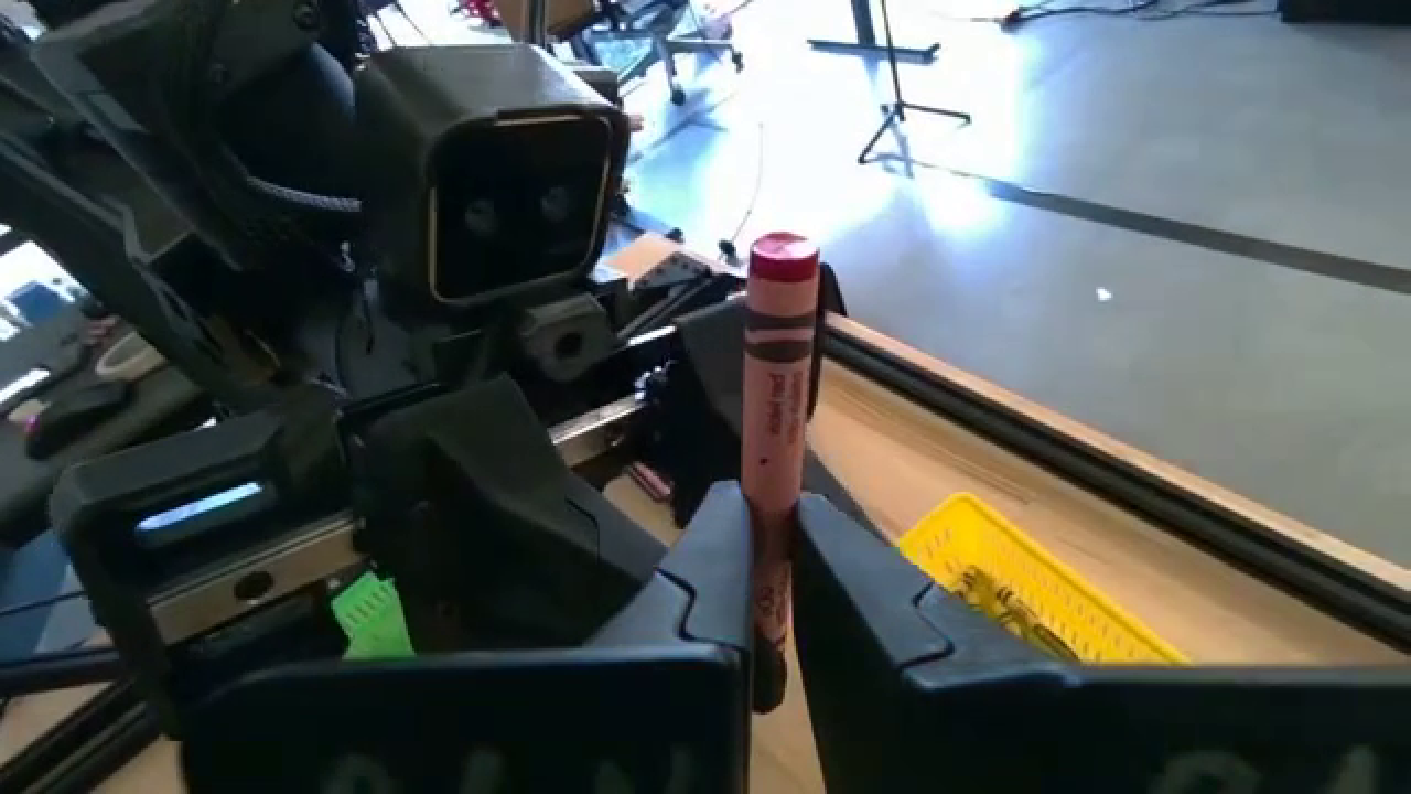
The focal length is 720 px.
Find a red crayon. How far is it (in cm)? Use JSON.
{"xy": [781, 294], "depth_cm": 8.6}
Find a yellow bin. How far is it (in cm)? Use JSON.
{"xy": [966, 548], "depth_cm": 41.3}
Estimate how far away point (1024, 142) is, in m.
2.30
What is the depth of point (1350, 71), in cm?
202.7
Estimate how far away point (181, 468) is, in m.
0.12
